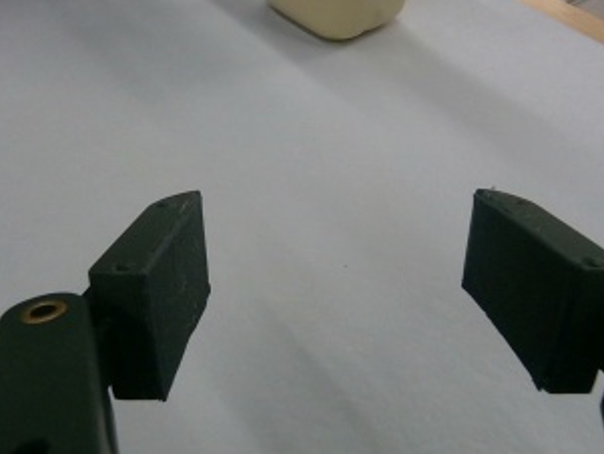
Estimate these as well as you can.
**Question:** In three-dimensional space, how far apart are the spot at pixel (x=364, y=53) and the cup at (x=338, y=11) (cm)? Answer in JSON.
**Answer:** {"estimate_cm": 3.2}

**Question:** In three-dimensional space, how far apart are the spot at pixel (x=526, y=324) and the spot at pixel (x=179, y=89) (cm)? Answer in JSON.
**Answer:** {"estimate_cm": 21.7}

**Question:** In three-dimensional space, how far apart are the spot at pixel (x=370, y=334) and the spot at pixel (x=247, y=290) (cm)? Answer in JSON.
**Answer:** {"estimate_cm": 5.0}

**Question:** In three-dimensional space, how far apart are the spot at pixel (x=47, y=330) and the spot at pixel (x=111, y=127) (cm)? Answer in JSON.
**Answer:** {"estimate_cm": 17.7}

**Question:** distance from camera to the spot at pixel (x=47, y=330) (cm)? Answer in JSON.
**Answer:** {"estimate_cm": 6.6}

